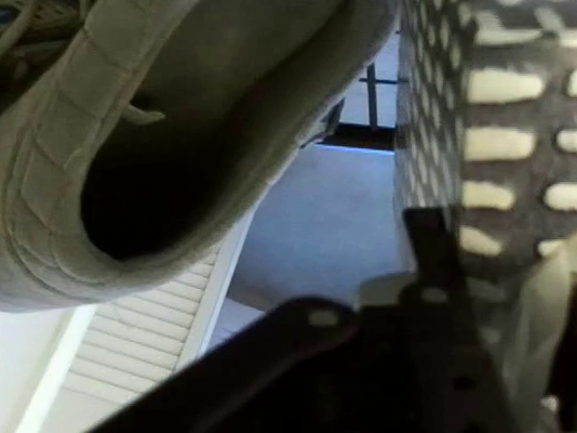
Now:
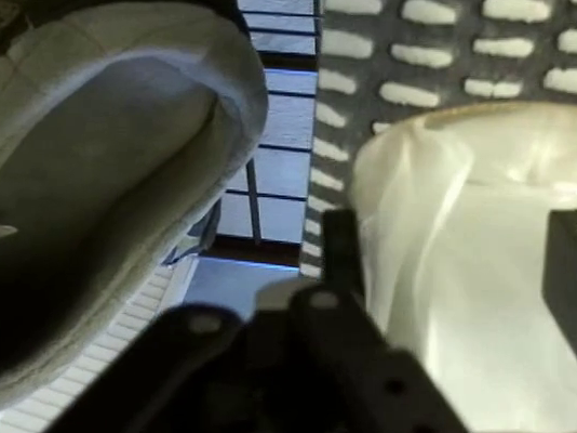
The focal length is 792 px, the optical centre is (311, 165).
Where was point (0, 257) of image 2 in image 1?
[149, 141]
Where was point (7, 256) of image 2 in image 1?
[155, 140]
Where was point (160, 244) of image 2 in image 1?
[301, 127]
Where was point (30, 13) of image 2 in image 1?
out of view
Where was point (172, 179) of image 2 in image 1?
[311, 62]
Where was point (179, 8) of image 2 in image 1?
out of view
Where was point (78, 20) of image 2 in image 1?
out of view
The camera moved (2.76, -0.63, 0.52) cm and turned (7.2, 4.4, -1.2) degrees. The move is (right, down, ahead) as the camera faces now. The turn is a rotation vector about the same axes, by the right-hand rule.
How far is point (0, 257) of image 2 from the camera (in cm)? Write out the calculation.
In image 1: (149, 141)
Lens distortion: small
With the camera's turn undone = (149, 141) rotated by (-7.2, -4.4, 1.2) degrees = (83, 237)
Shift in x = 83 - 0 = 83 px
Pixels from centre = 83 - 311 = -228 px
Depth = (focal length · move right - pixels from centre · move ahead) / shift = (792 · 2.76 - (-228) · 0.52) / 83 = (2185.92 - (-118.56)) / 83 = 2304.48 / 83 = 27.8 cm
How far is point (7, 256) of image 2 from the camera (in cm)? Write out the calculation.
In image 1: (155, 140)
Lens distortion: small
With the camera's turn undone = (155, 140) rotated by (-7.2, -4.4, 1.2) degrees = (89, 236)
Shift in x = 89 - 7 = 82 px
Pixels from centre = 89 - 311 = -222 px
Depth = (focal length · move right - pixels from centre · move ahead) / shift = (792 · 2.76 - (-222) · 0.52) / 82 = (2185.92 - (-115.44)) / 82 = 2301.36 / 82 = 28.1 cm
